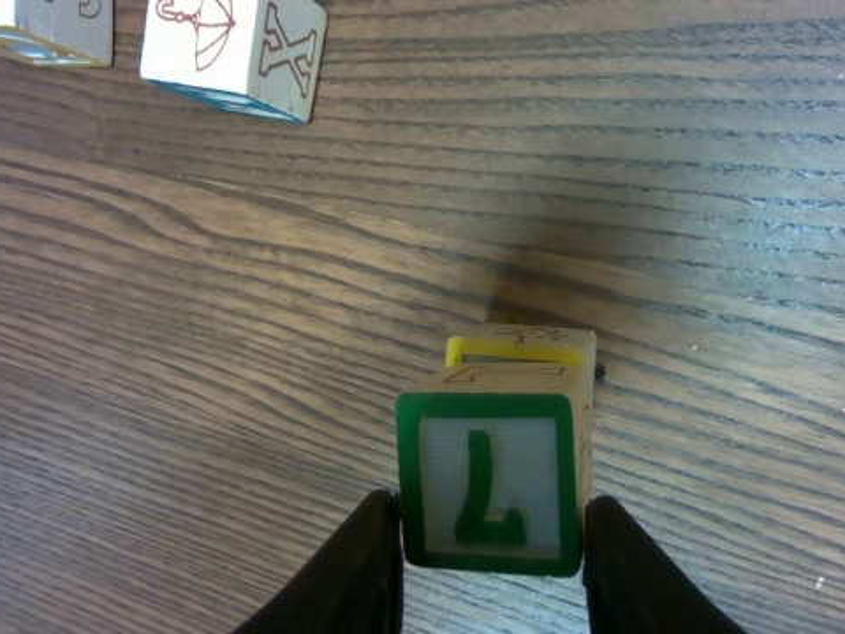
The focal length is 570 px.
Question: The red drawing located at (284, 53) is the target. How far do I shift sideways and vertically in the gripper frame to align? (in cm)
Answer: left: 5.6 centimetres and up: 7.2 centimetres

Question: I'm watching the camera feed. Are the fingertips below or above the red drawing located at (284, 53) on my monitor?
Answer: below

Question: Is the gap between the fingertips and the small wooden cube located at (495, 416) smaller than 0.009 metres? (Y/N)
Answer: N

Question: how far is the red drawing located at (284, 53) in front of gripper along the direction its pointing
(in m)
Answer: around 0.082 metres

